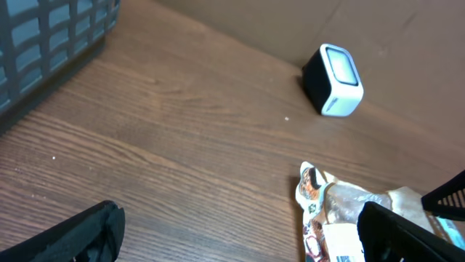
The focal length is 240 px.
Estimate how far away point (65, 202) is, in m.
0.193
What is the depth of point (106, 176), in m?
0.220
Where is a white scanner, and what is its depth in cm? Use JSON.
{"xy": [333, 81], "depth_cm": 42.3}
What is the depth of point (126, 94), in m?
0.297
